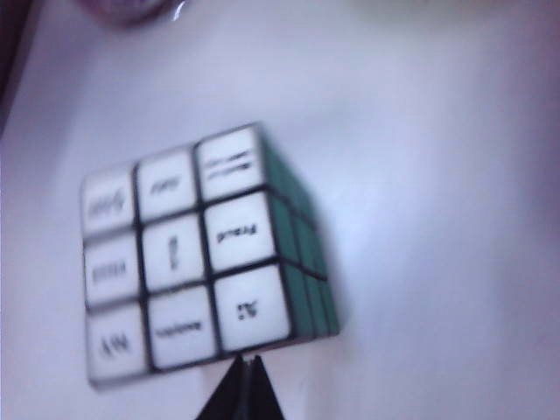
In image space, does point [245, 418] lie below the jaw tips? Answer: Yes.
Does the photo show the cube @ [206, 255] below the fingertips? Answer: No.
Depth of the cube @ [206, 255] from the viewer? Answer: 10 centimeters.
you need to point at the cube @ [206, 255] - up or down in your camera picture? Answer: Go up.
